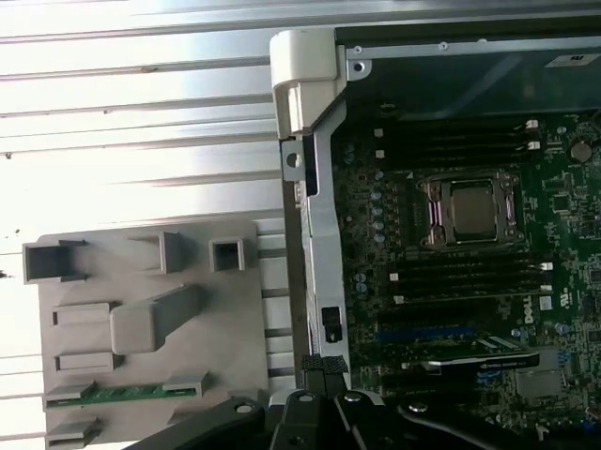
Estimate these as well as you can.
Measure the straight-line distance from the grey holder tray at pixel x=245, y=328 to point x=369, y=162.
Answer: 8.0 inches.
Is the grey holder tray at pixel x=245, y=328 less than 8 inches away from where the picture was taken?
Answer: No.
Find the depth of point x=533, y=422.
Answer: 14.0 inches.
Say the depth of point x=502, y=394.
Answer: 14.0 inches.
